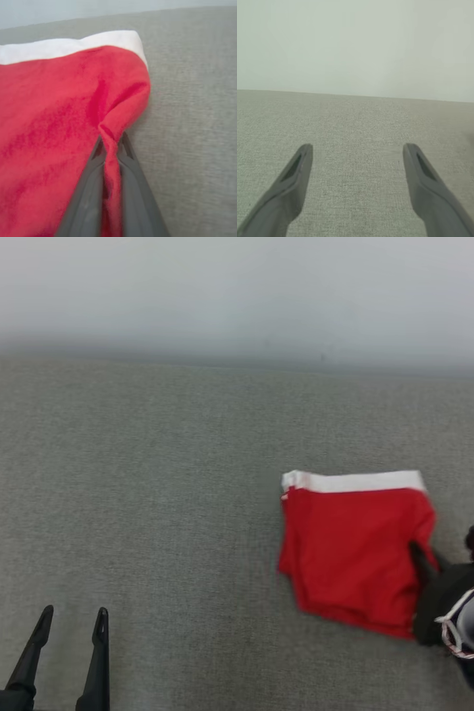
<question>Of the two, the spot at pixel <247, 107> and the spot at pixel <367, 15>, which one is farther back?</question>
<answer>spot at pixel <367, 15></answer>
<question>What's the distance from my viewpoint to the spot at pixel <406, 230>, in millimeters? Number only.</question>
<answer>195</answer>
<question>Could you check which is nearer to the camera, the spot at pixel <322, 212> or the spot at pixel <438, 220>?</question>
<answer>spot at pixel <438, 220></answer>
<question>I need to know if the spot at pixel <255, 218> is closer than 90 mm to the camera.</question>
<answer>yes</answer>
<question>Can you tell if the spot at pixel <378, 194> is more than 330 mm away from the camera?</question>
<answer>no</answer>
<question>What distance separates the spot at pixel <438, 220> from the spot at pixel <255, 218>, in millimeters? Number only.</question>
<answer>58</answer>
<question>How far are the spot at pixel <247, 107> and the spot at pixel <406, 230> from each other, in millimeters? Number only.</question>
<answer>327</answer>
